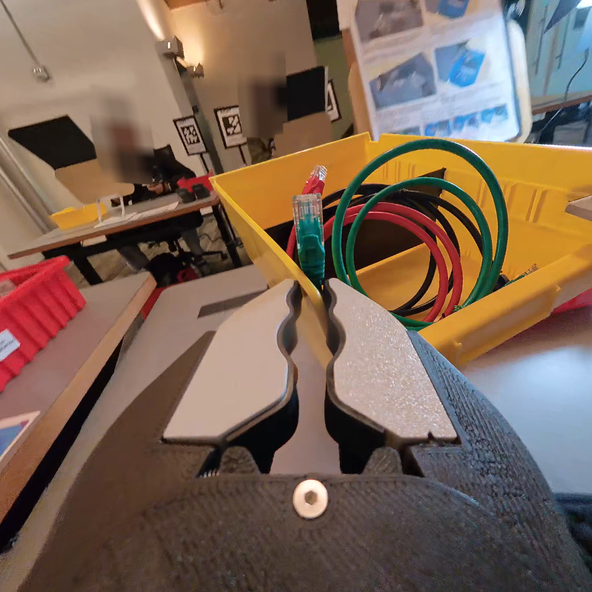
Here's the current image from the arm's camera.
Prompt: How much more remote from the camera is the point at 404,168 than the point at 439,379 in mm? Just the number.
Response: 244

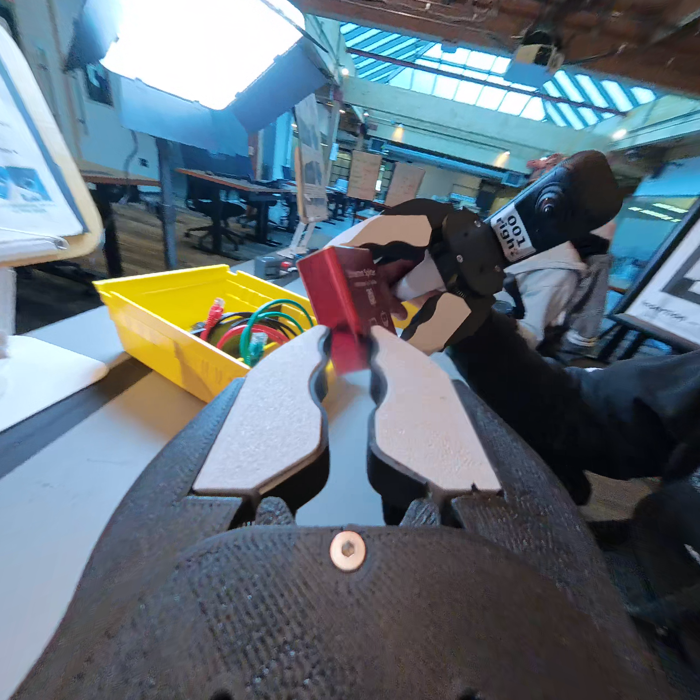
Prompt: How much more remote from the camera is the point at 17,399 than the point at 400,628 in mm? Just the number.
Response: 278

